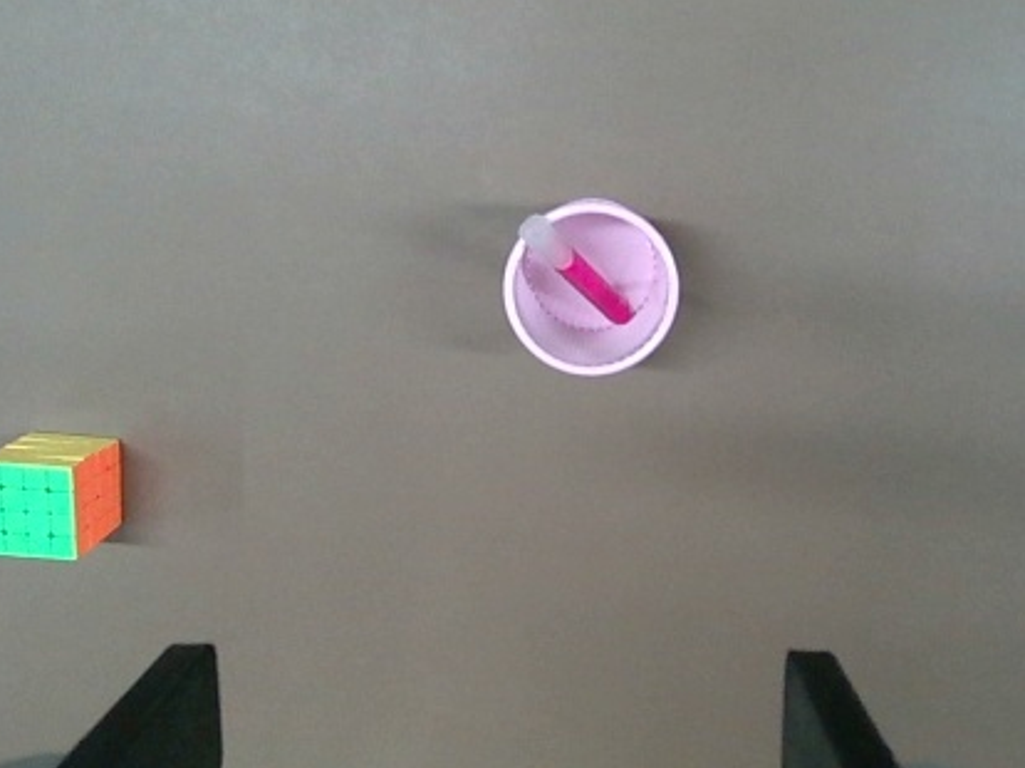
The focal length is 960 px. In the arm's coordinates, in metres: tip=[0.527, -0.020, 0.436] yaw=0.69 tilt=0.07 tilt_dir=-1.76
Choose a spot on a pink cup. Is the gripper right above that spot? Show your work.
Pink cup: at (563, 315)
Spot straight below the gripper: (576, 377)
Offset right in the image ≈ -0.010 m
Offset up in the image ≈ 0.024 m
Image right, in the arm's axes = (cos(yaw), sin(yaw)) = (cos(0.69), sin(0.69)) = (0.771, 0.637)
Image up, in the arm's axes = (-sin(yaw), cos(yaw)) = (-0.637, 0.771)
Move = offset right × image right + offset up × image up = -0.010 × (0.771, 0.637) + 0.024 × (-0.637, 0.771) = (-0.023, 0.012) m
New position = tip + move = (0.527, -0.020) + (-0.023, 0.012) = (0.504, -0.008) m
Length of the move = √((-0.023)² + 0.012²) = 0.026 m
Lined up (within 0.02 m)? 0.026 ≥ 0.02, so no
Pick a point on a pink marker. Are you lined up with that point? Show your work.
Pink marker: at (540, 236)
Spot straight below the gripper: (576, 377)
Offset right in the image ≈ -0.016 m
Offset up in the image ≈ 0.074 m
Image right, in the arm's axes = (cos(yaw), sin(yaw)) = (cos(0.69), sin(0.69)) = (0.771, 0.637)
Image up, in the arm's axes = (-sin(yaw), cos(yaw)) = (-0.637, 0.771)
Move = offset right × image right + offset up × image up = -0.016 × (0.771, 0.637) + 0.074 × (-0.637, 0.771) = (-0.059, 0.047) m
New position = tip + move = (0.527, -0.020) + (-0.059, 0.047) = (0.468, 0.027) m
Length of the move = √((-0.059)² + 0.047²) = 0.075 m
Lined up (within 0.02 m)? 0.075 ≥ 0.02, so no
